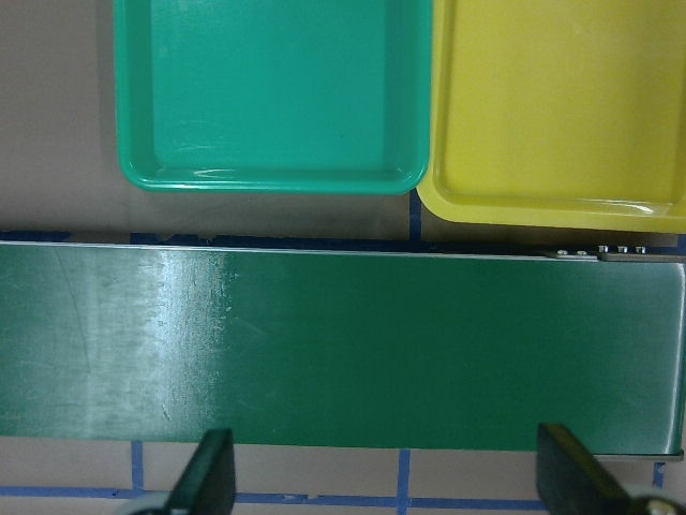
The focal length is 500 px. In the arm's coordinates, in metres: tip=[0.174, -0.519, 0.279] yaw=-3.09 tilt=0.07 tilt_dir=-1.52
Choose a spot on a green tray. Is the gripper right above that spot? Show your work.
Green tray: at (247, 96)
Where the gripper would land: (362, 324)
Error right in the picture ≈ -0.092 m
Error up in the picture ≈ 0.184 m
Picture right, in the arm's axes = (cos(yaw), sin(yaw)) = (cos(-3.09), sin(-3.09)) = (-0.999, -0.052)
Picture up, in the arm's axes = (-sin(yaw), cos(yaw)) = (0.052, -0.999)
Move = error right × picture right + error up × picture up = -0.092 × (-0.999, -0.052) + 0.184 × (0.052, -0.999) = (0.101, -0.179) m
Target = tip + move = (0.174, -0.519) + (0.101, -0.179) = (0.275, -0.698) m
Length of the move = √(0.101² + (-0.179)²) = 0.206 m
Lined up (within 0.02 m)? 0.206 ≥ 0.02, so no
